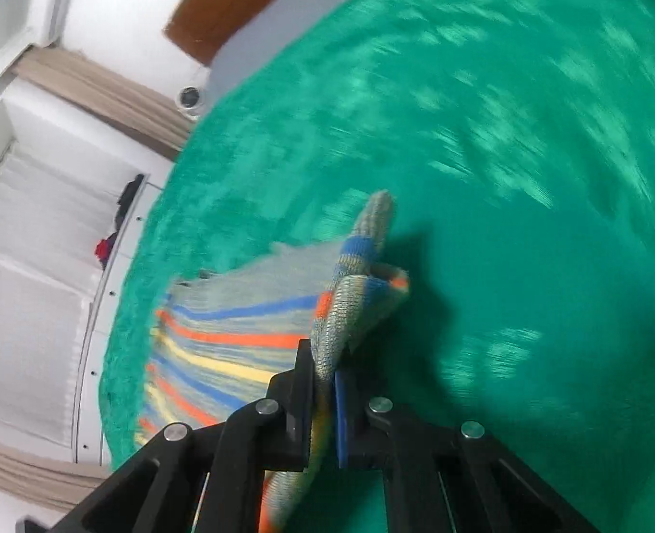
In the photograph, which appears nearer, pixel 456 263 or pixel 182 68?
pixel 456 263

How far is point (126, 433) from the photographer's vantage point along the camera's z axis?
0.40 meters

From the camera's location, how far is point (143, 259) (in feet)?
2.39

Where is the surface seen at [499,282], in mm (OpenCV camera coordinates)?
(76, 7, 115)

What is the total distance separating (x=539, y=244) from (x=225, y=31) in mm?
1826

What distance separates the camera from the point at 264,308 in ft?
0.73

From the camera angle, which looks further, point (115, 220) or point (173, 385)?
point (115, 220)

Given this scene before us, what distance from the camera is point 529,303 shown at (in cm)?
10.2

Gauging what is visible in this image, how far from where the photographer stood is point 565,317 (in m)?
0.09

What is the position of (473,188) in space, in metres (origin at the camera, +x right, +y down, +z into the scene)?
(0.078, -0.042, 0.140)

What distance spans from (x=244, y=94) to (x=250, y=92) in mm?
60

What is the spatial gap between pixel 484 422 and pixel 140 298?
0.70m

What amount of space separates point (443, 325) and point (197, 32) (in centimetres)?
194.5

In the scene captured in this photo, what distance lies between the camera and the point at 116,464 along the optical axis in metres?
0.41

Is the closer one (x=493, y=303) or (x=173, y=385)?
(x=493, y=303)

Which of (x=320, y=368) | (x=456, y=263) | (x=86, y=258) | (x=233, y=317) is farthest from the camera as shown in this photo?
(x=86, y=258)

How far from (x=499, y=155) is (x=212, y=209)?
39.5 centimetres

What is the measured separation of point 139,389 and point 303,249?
0.42 meters

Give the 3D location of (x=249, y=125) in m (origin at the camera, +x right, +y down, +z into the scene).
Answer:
(-0.141, -0.257, 0.483)

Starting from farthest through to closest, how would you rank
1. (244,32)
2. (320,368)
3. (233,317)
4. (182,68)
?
(182,68) > (244,32) > (233,317) > (320,368)

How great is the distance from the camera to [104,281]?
174.8 cm

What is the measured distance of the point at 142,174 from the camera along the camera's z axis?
1949 millimetres

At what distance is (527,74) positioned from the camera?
0.13m
